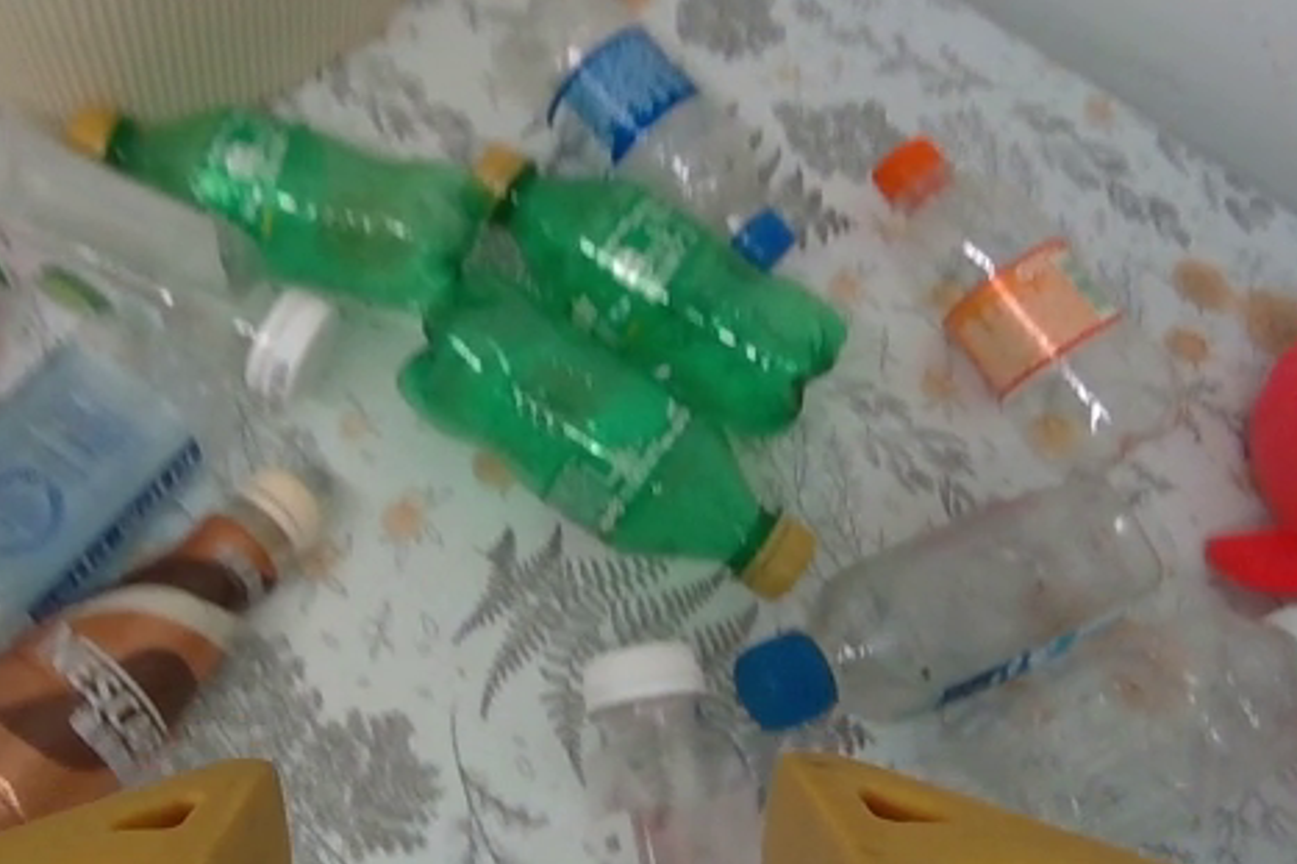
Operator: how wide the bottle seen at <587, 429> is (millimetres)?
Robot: About 55 millimetres.
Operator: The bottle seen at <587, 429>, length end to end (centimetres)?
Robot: About 15.9 centimetres.
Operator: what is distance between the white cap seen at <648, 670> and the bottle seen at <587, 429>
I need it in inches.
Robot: About 3.3 inches.
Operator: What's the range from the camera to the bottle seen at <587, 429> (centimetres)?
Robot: About 37.8 centimetres.
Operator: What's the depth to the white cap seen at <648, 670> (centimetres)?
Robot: About 34.9 centimetres.
